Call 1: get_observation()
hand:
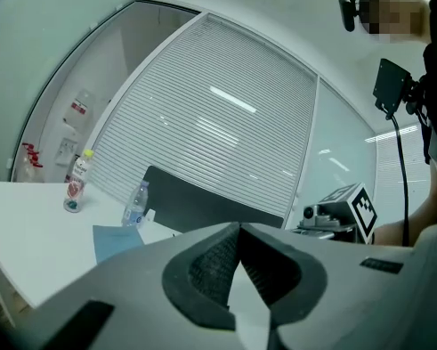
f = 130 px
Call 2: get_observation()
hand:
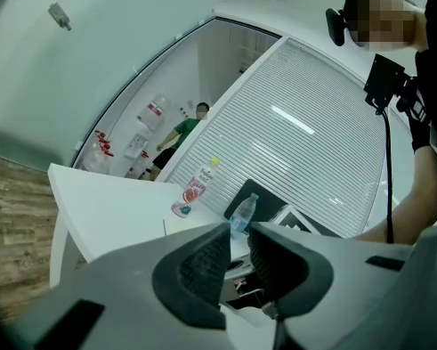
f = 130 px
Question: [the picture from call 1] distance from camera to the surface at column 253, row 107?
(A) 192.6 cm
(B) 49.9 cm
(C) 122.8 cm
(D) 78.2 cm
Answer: (D) 78.2 cm

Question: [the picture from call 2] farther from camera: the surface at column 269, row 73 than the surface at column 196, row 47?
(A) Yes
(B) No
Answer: (B) No

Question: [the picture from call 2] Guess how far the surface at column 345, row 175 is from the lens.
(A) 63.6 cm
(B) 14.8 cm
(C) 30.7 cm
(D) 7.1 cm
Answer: (A) 63.6 cm

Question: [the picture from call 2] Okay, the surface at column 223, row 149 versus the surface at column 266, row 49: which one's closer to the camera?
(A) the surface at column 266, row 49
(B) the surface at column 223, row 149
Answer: (B) the surface at column 223, row 149

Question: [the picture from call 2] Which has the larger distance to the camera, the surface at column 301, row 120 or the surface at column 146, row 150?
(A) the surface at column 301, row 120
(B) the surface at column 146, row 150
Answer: (B) the surface at column 146, row 150

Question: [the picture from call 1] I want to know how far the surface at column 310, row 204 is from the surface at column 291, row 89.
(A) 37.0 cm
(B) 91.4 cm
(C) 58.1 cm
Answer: (B) 91.4 cm

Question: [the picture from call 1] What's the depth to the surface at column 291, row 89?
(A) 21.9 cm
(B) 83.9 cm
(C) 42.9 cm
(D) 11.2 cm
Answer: (B) 83.9 cm

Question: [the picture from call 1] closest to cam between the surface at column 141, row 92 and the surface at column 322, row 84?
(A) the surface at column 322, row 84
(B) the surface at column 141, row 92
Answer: (B) the surface at column 141, row 92

